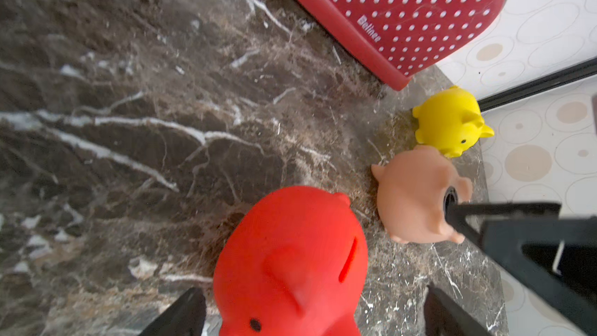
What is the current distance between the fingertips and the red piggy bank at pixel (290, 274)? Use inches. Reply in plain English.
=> The gap is 1.3 inches.
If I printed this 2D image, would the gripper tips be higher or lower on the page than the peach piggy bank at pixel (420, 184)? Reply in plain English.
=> The gripper tips are lower in the 2D image.
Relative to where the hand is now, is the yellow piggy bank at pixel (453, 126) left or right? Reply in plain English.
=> Hmm, right.
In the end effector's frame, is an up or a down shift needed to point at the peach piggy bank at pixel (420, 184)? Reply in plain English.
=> In the tool frame, the vertical direction toward the peach piggy bank at pixel (420, 184) is down.
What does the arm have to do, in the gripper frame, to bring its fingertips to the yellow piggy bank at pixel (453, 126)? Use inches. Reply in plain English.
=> The gripper should go 9.6 inches to the right, 1.4 inches down and 13.1 inches forward.
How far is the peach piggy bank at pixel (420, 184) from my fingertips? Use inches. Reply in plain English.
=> Distance is 9.1 inches.
